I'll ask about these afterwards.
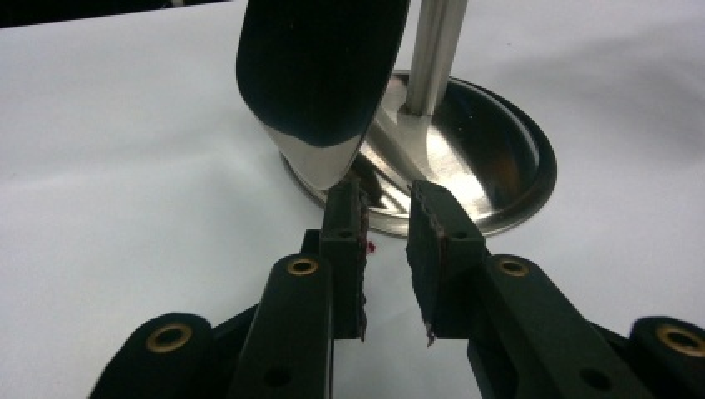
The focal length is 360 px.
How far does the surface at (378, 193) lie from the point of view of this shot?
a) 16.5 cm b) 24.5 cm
a
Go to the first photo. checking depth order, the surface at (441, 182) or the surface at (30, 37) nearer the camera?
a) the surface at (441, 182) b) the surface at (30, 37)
a
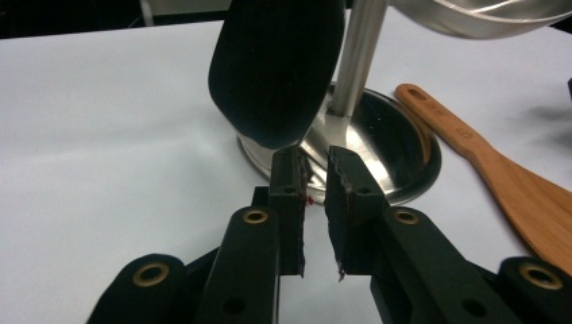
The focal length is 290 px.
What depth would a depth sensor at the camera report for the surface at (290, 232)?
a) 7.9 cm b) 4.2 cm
a
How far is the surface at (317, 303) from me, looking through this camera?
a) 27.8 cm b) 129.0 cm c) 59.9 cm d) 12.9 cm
d
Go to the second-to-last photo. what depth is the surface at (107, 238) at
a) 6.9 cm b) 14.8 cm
b
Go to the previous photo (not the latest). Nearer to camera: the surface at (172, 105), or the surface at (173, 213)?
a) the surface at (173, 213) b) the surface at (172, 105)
a
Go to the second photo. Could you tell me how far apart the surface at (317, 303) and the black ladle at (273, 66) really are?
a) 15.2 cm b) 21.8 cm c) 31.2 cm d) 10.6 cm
d
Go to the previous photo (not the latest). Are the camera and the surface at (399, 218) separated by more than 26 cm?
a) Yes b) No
b
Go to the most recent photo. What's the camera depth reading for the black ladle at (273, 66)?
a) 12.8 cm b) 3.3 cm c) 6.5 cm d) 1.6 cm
a
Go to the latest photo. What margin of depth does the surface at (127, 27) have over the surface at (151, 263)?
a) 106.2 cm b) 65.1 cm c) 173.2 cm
c
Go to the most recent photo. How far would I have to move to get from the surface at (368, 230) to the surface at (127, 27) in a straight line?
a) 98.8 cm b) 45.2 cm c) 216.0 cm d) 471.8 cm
c
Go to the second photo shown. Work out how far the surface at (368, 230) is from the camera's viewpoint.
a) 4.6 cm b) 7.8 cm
b
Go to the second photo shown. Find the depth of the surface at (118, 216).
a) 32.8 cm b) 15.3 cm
b
